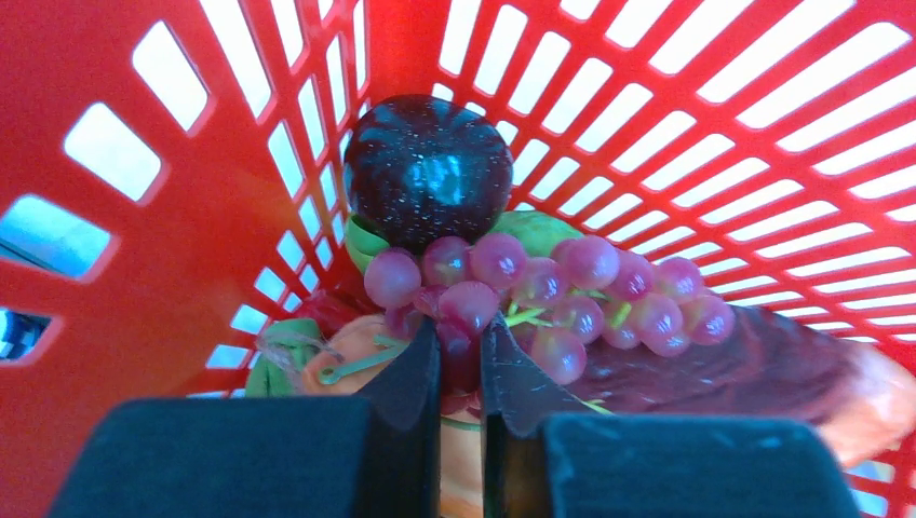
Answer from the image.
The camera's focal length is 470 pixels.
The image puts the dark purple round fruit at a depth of 6.3 inches.
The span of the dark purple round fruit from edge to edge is 2.4 inches.
